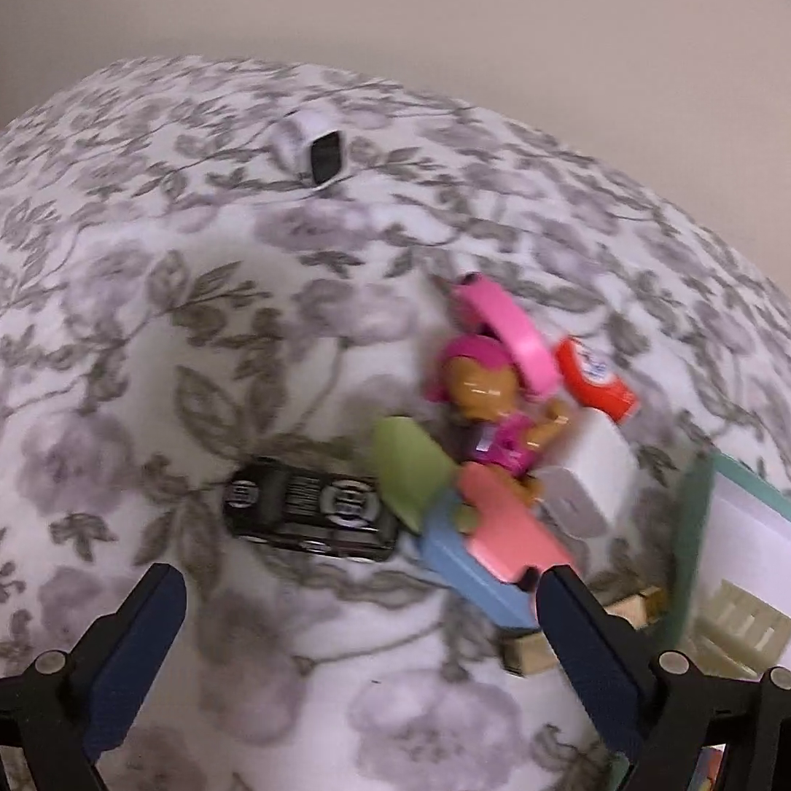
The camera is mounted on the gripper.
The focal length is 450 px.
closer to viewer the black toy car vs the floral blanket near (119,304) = The black toy car.
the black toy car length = 7 cm.
